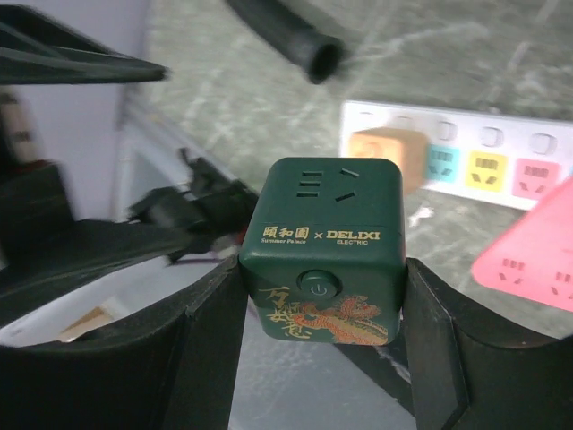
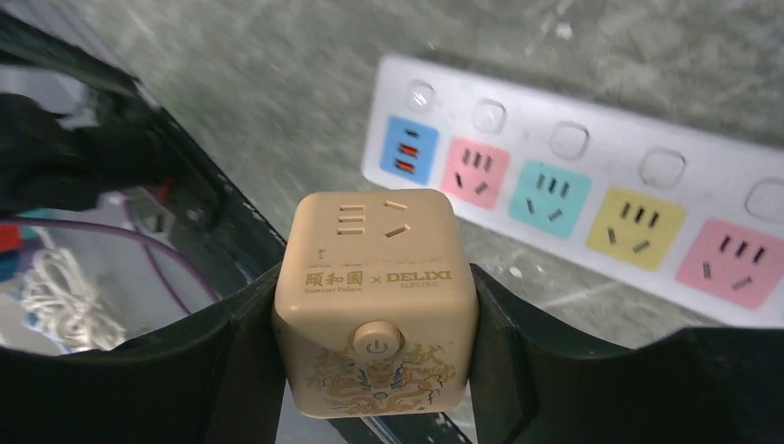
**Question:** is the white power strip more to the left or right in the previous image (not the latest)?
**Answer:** right

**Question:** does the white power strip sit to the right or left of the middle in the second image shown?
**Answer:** right

